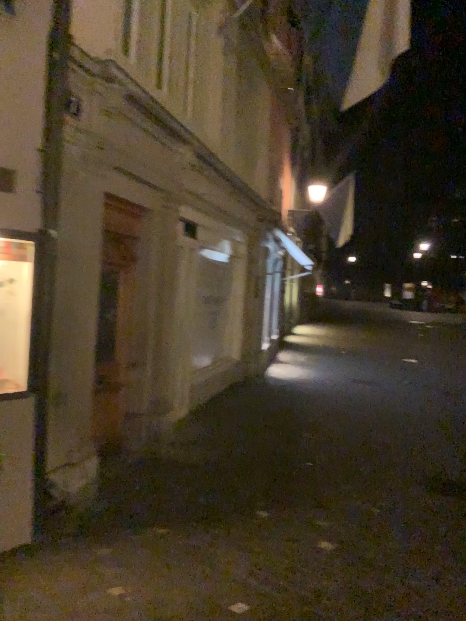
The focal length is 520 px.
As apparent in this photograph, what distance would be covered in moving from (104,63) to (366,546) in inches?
148

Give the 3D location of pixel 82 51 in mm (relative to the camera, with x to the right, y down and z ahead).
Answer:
(-979, -1655, 3404)

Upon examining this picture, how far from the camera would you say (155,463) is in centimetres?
489

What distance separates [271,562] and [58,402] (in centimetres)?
174

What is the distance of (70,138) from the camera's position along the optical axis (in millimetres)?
3412

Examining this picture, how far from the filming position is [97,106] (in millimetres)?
3641

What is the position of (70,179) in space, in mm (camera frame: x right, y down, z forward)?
(-1073, -824, 3451)

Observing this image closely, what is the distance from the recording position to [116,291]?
493 cm

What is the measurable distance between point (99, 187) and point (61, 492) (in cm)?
224

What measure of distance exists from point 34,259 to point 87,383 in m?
1.16

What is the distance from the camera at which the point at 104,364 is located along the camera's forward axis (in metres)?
4.86

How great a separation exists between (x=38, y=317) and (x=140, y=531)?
5.23 ft

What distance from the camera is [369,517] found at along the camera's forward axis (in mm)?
4086

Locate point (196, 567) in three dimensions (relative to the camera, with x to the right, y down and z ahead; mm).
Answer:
(-213, 1585, 3123)

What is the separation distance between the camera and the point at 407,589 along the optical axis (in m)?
3.09

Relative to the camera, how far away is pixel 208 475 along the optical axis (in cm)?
472

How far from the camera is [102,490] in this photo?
4.14 meters

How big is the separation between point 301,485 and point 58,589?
2.45 metres
